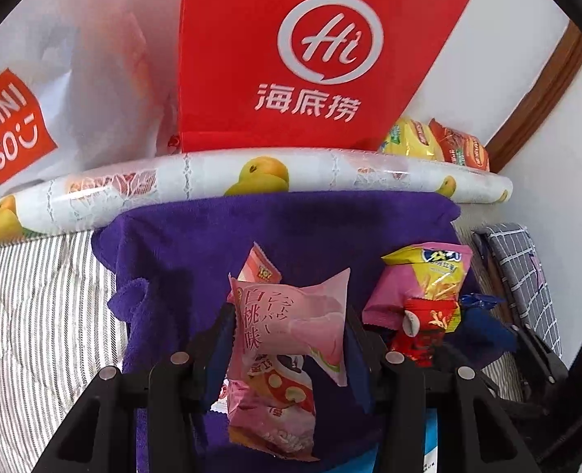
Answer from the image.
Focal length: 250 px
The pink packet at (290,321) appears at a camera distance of 0.110 m.
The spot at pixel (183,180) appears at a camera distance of 0.171 m.
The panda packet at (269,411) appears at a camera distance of 0.097 m.
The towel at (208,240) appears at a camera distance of 0.193 m.
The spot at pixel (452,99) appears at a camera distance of 0.354 m.
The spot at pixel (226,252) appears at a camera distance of 0.198 m.
